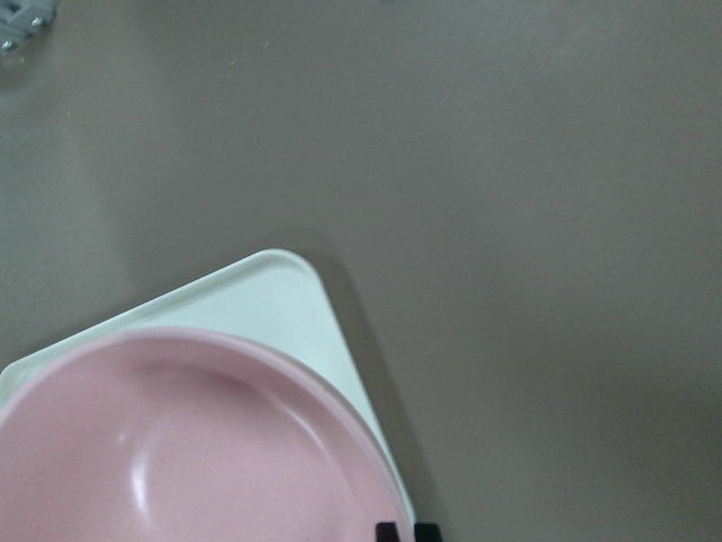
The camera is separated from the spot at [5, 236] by 406 millimeters.
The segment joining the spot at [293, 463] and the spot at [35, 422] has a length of 100 millimeters.
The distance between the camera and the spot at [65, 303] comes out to 392 millimeters.
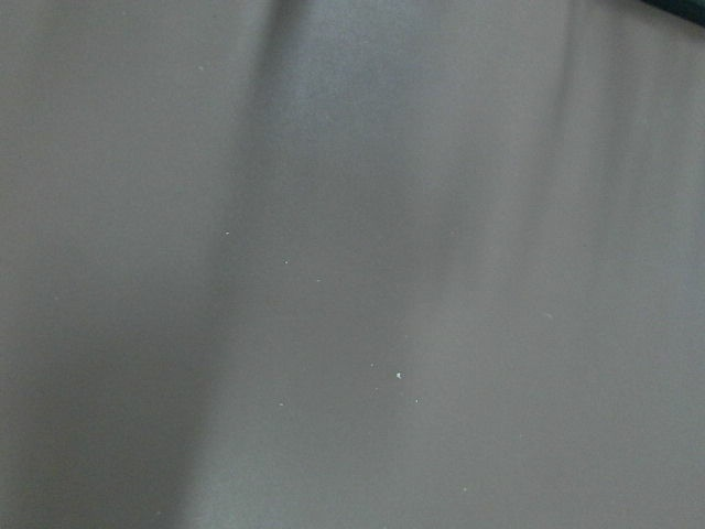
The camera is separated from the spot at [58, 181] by 288 millimeters.
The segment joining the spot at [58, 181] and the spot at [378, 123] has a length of 192 millimeters.
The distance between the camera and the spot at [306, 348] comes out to 306 millimeters.
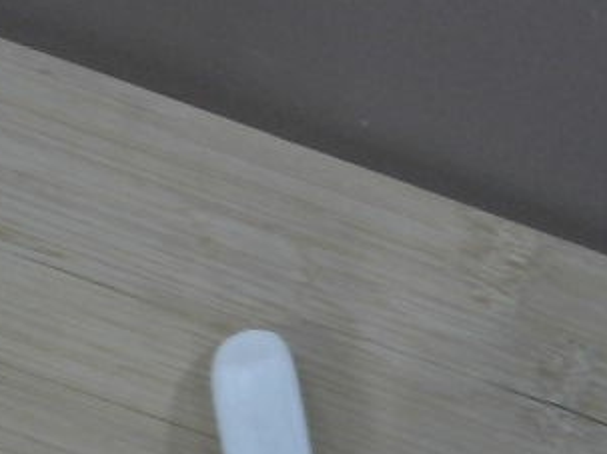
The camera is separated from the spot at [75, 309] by 192 millimeters.
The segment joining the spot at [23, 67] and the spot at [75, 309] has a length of 52 millimeters.
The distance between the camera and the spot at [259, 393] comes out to 183 millimeters.
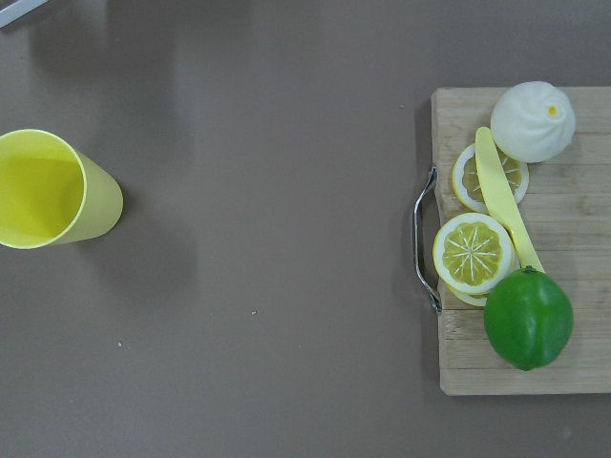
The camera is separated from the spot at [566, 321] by 295 millimeters.
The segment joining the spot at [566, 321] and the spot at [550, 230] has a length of 80 millimeters.
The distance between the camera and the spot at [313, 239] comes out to 359 millimeters.
